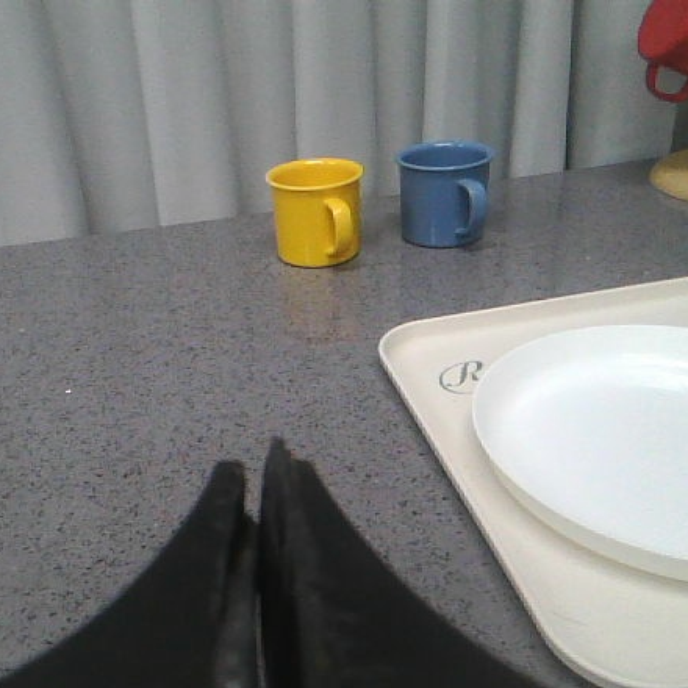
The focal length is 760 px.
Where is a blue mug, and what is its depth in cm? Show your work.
Pixel: (444, 172)
Edges: (401, 193), (487, 193)
Apparent span = 487 - 401 = 86 px
Actual span: about 7.1 cm
Distance from the camera = focal length * actual span / apparent span = 760 * 7.1 / 86 = 62.7 cm
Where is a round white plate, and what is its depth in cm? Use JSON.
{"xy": [626, 430], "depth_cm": 38.3}
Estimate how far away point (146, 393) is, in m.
0.461
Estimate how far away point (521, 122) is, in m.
0.740
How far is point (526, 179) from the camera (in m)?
0.757
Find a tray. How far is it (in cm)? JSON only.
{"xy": [643, 634], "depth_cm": 28.1}
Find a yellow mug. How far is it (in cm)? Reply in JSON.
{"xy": [316, 191], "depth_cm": 57.2}
